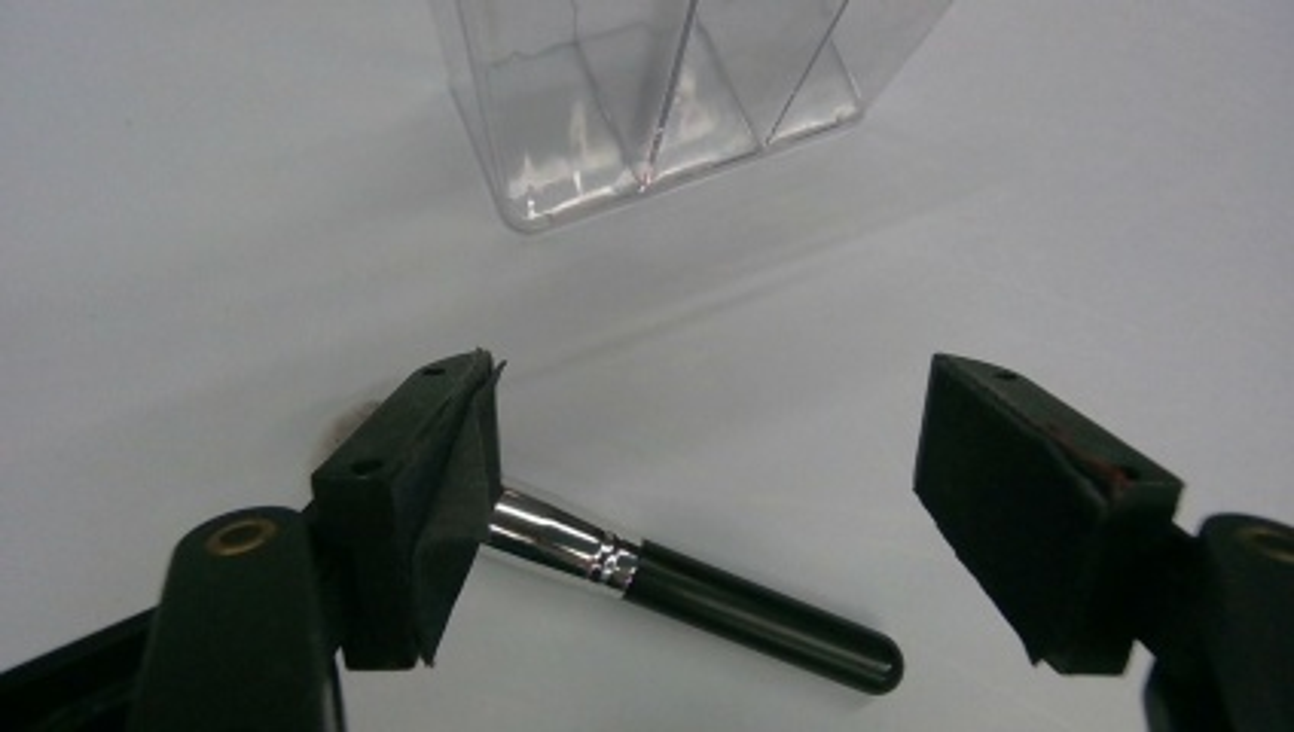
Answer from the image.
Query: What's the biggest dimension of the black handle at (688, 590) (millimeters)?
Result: Approx. 76 mm
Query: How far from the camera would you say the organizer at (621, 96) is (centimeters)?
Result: Approx. 14.6 cm
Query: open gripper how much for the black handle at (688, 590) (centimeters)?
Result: Approx. 1.4 cm
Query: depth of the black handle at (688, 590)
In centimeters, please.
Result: Approx. 17.1 cm
